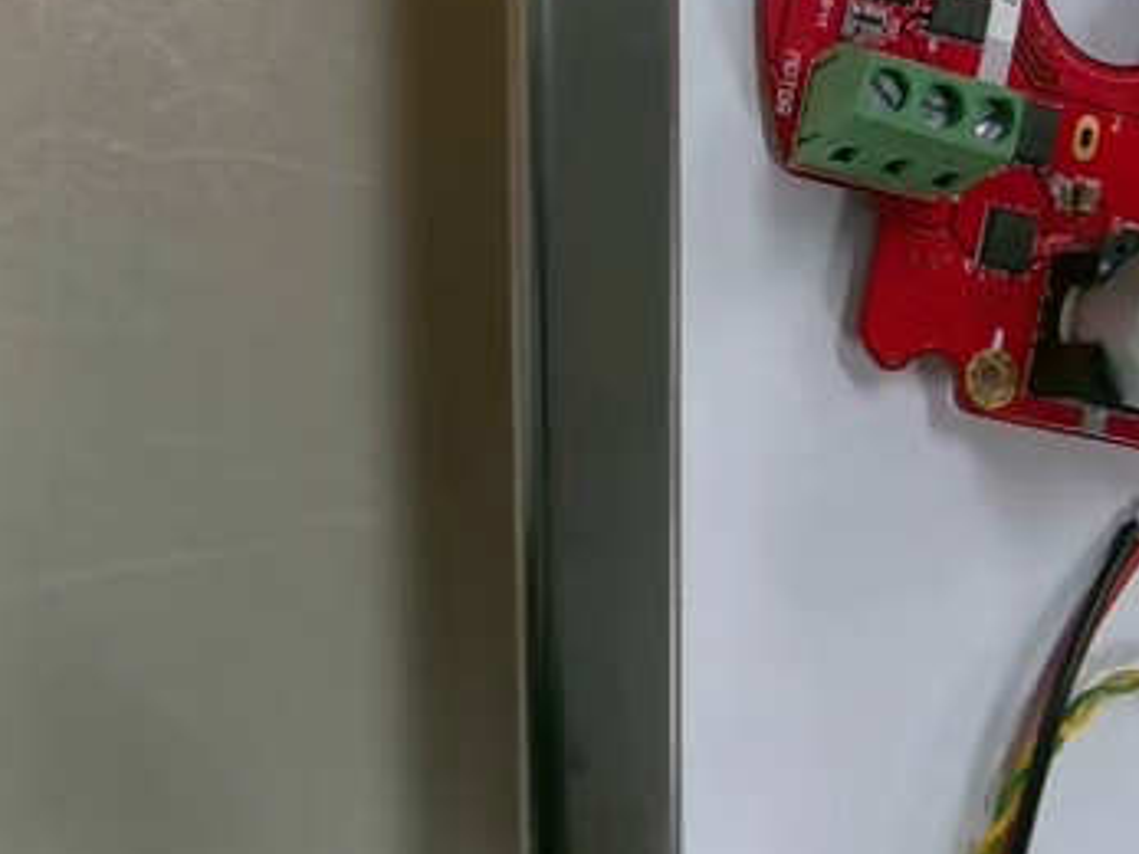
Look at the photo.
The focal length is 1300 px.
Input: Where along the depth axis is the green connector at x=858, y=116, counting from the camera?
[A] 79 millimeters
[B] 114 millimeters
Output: B
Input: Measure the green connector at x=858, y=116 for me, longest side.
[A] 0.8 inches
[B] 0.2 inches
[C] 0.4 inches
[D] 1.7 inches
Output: A
